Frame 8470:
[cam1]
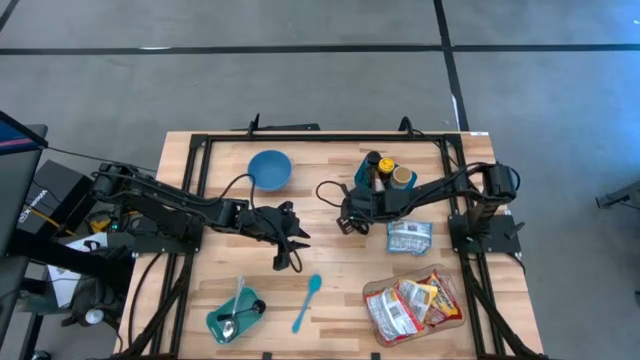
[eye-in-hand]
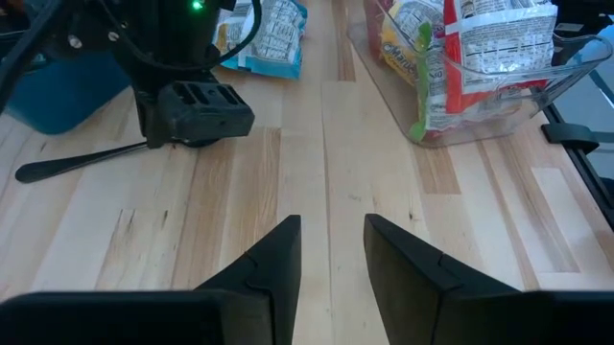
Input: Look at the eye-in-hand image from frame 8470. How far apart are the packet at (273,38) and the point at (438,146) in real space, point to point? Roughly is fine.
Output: 9 inches
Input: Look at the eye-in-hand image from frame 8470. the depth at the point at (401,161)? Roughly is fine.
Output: 12 inches
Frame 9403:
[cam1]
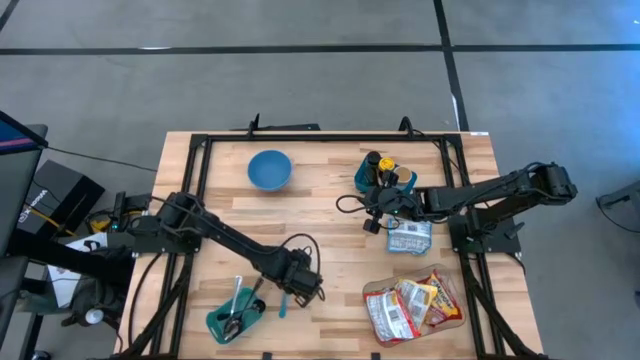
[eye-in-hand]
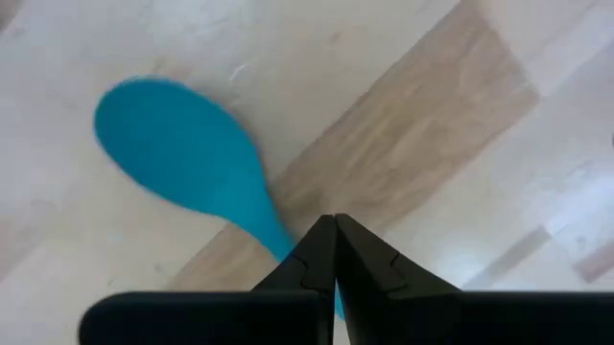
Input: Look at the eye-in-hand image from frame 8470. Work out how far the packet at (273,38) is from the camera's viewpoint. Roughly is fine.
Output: 14 inches
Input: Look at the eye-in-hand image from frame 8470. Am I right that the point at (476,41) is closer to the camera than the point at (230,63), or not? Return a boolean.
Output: True
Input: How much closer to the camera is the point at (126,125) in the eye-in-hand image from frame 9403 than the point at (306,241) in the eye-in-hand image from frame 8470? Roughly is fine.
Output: 6 inches
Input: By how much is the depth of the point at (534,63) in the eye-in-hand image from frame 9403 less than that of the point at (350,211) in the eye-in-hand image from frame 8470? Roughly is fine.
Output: 7 inches
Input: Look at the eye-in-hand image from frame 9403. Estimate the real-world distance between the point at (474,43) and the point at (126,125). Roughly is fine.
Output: 5 inches
